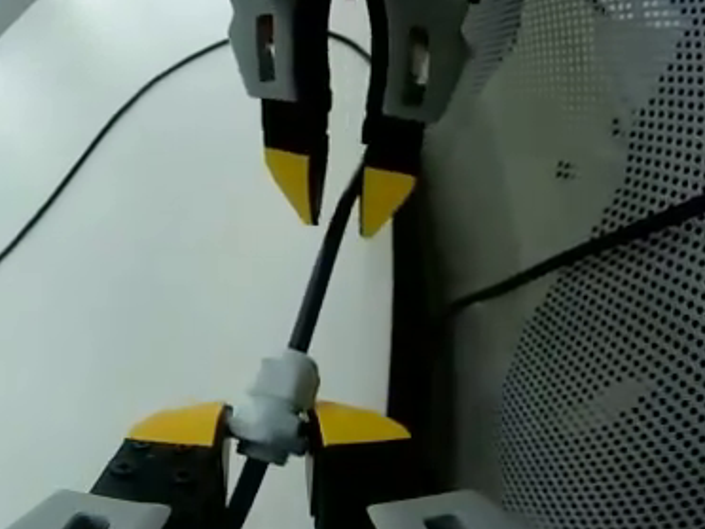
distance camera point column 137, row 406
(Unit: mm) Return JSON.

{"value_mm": 210}

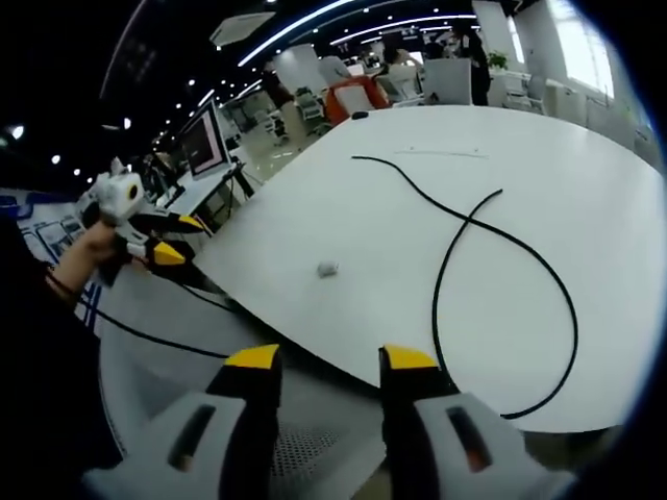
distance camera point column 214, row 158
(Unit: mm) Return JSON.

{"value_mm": 624}

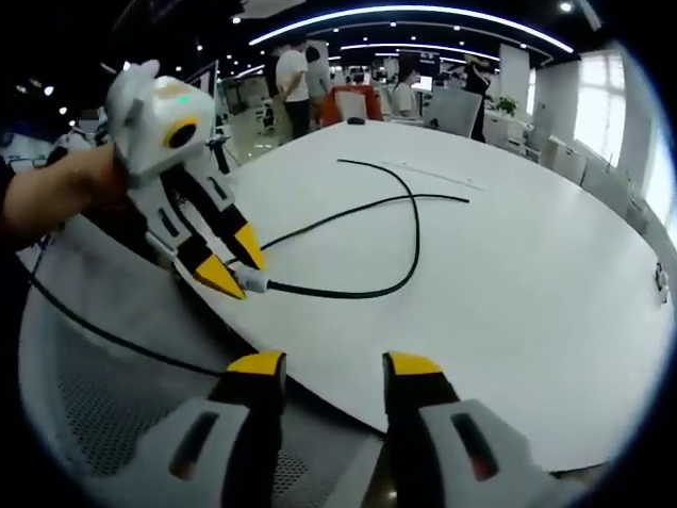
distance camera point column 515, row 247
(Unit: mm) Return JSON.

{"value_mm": 332}

